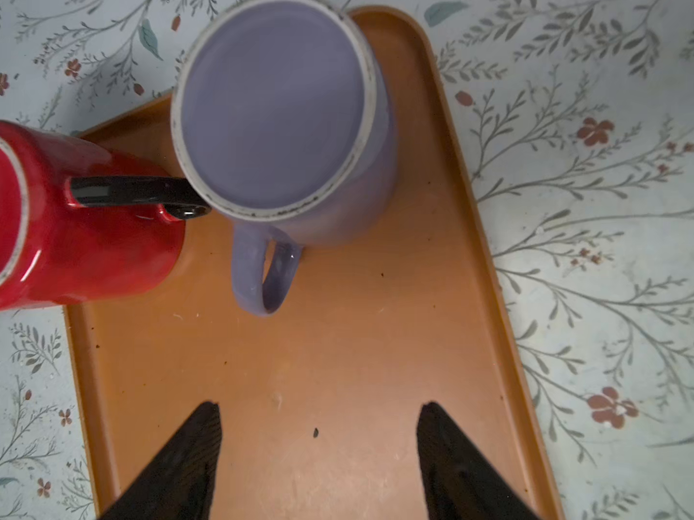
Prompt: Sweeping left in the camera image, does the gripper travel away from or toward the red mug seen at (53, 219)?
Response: toward

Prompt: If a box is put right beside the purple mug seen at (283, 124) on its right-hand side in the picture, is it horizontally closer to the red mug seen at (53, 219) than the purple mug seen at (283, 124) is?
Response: no

